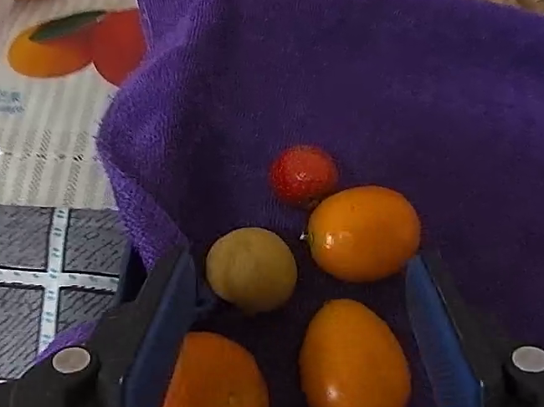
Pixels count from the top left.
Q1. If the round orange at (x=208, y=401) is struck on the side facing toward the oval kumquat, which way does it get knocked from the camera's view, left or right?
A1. left

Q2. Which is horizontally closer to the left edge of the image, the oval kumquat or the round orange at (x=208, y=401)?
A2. the round orange

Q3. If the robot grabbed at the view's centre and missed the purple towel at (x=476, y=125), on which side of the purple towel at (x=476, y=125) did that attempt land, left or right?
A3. left

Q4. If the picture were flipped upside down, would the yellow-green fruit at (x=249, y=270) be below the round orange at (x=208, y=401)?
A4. yes

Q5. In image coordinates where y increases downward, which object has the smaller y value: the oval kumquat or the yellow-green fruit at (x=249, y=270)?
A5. the yellow-green fruit

